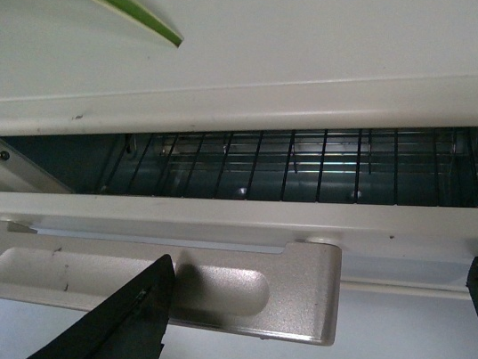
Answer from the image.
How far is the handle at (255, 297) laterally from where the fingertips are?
1.6 centimetres to the left

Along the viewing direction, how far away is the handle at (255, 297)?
around 9.4 centimetres

